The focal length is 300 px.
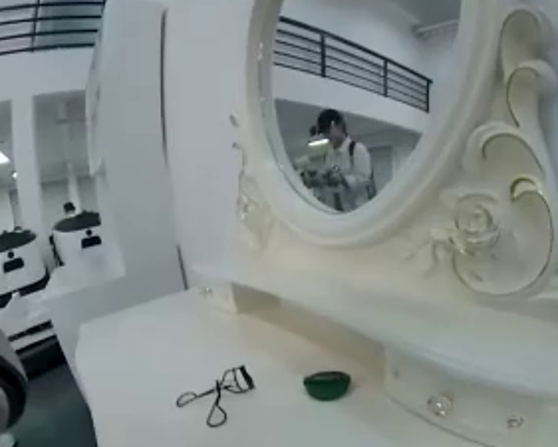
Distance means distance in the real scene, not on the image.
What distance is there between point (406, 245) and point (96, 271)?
1605 millimetres

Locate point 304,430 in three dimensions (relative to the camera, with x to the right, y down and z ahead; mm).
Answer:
(15, 203, 255)

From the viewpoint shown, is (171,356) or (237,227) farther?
(237,227)

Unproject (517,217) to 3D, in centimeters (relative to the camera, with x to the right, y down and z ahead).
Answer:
(23.3, -2.1, 24.7)

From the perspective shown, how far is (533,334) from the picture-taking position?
202mm

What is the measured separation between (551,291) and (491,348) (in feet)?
0.344

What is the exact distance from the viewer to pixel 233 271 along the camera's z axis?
24.03 inches

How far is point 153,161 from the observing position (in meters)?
1.350

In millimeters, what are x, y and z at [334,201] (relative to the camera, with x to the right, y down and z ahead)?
(92, -39, 518)

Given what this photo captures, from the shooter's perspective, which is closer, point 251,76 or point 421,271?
point 421,271

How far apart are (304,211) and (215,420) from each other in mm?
363

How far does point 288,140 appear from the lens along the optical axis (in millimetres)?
634

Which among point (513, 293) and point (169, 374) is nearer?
point (513, 293)

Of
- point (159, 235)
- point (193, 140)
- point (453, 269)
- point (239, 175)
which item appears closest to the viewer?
point (453, 269)

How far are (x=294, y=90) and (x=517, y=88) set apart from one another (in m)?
0.430

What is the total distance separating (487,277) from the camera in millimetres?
274

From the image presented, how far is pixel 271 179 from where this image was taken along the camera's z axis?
0.630 meters

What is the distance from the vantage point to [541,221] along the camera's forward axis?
8.85 inches

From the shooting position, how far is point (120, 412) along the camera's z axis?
1.098 feet

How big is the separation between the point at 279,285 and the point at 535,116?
399 millimetres

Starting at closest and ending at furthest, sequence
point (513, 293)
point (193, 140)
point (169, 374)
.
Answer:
point (513, 293), point (169, 374), point (193, 140)

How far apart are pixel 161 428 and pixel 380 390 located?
10.20 inches

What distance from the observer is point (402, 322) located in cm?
27.8
